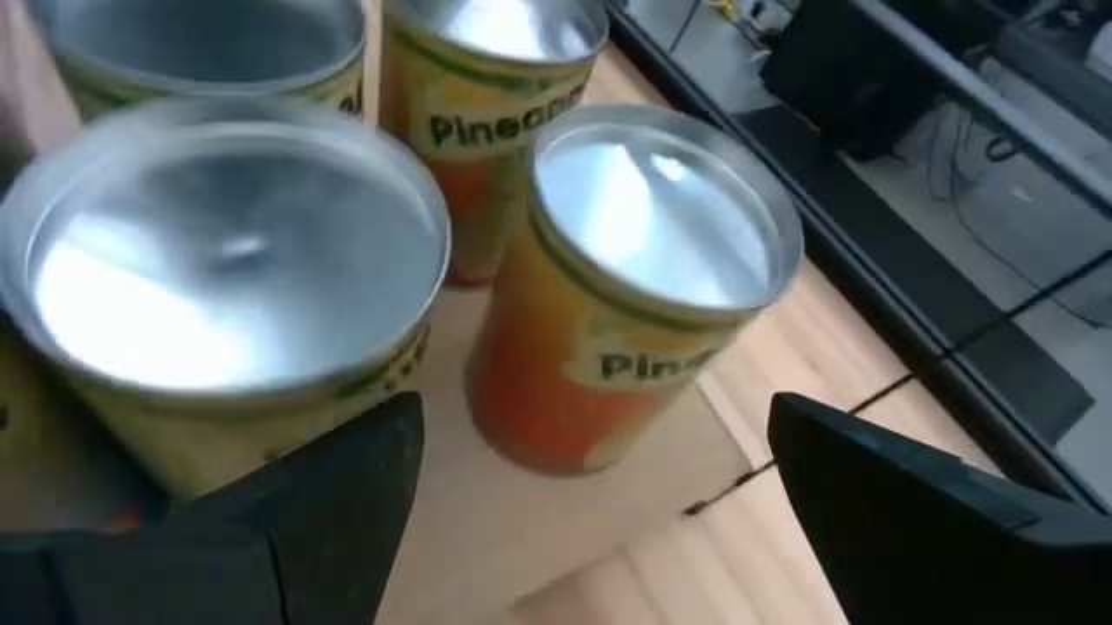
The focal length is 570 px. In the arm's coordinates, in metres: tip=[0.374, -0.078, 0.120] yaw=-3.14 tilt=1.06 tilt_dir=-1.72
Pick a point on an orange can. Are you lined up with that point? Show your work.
Orange can: at (635, 297)
Going straight down, the gripper lands at: (516, 546)
Offset right in the picture ≈ 0.003 m
Offset up in the picture ≈ 0.020 m
Picture right, in the arm's axes = (cos(yaw), sin(yaw)) = (cos(-3.14), sin(-3.14)) = (-1.000, -0.002)
Picture up, in the arm's axes = (-sin(yaw), cos(yaw)) = (0.002, -1.000)
Move = offset right × picture right + offset up × picture up = 0.003 × (-1.000, -0.002) + 0.020 × (0.002, -1.000) = (-0.003, -0.020) m
New position = tip + move = (0.374, -0.078) + (-0.003, -0.020) = (0.371, -0.098) m
Distance to move = √((-0.003)² + (-0.020)²) = 0.02022 m
Lined up (within 0.02 m)? 0.02022 ≥ 0.02, so no
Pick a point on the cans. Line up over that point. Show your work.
Cans: at (655, 205)
Going straight down, the gripper lands at: (516, 546)
Offset right in the picture ≈ 0.010 m
Offset up in the picture ≈ 0.048 m
Picture right, in the arm's axes = (cos(yaw), sin(yaw)) = (cos(-3.14), sin(-3.14)) = (-1.000, -0.002)
Picture up, in the arm's axes = (-sin(yaw), cos(yaw)) = (0.002, -1.000)
Move = offset right × picture right + offset up × picture up = 0.010 × (-1.000, -0.002) + 0.048 × (0.002, -1.000) = (-0.010, -0.048) m
New position = tip + move = (0.374, -0.078) + (-0.010, -0.048) = (0.364, -0.126) m
Distance to move = √((-0.010)² + (-0.048)²) = 0.049 m
Lined up before moving (within 0.02 m)? 0.049 ≥ 0.02, so no
